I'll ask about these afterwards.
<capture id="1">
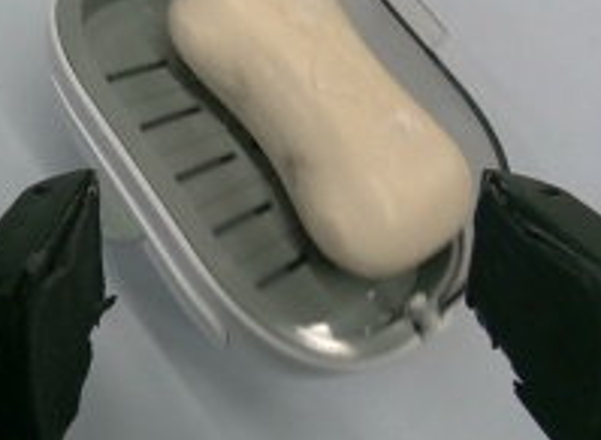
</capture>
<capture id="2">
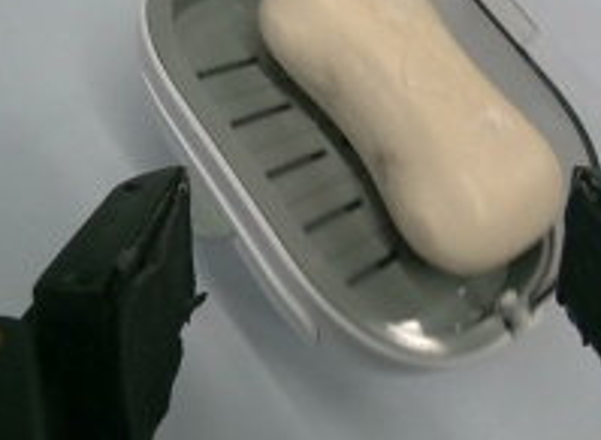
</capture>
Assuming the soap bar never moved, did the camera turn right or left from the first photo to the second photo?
Left.

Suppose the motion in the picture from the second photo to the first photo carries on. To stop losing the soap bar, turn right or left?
Left.

